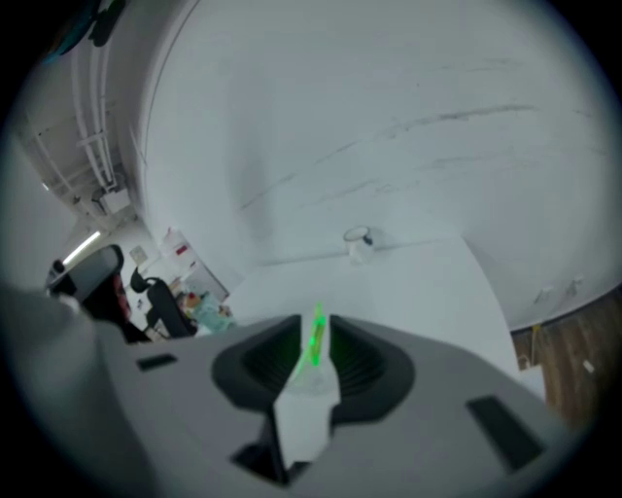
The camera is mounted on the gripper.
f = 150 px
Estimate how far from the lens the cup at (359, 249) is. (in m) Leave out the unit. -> 0.390
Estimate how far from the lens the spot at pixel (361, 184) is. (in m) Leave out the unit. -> 0.361
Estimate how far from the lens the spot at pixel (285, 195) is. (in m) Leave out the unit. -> 0.479
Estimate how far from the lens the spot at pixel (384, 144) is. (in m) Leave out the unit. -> 0.283
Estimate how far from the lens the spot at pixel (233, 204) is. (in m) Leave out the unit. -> 0.615
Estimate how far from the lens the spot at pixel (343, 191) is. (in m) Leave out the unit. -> 0.392
